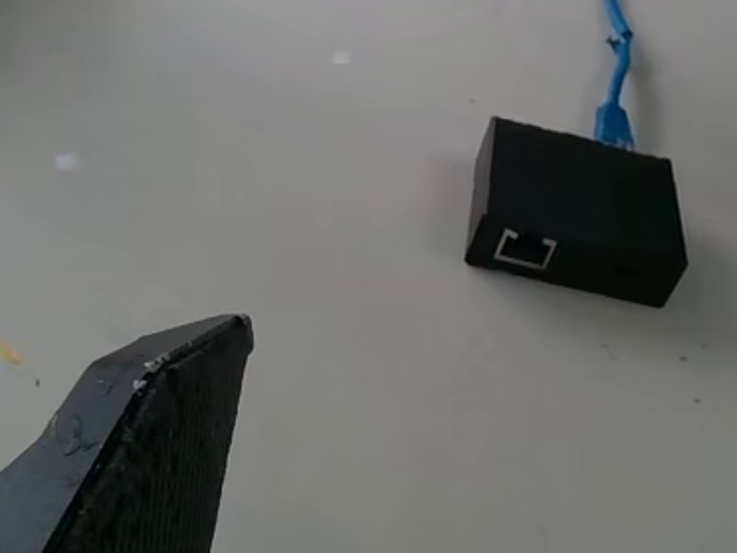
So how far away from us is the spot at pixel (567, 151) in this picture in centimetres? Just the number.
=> 21.0
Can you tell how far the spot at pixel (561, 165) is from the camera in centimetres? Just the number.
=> 20.6
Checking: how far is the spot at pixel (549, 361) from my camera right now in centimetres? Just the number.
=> 18.4
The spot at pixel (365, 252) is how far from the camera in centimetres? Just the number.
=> 19.9
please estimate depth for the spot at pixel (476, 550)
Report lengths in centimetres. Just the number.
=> 14.4
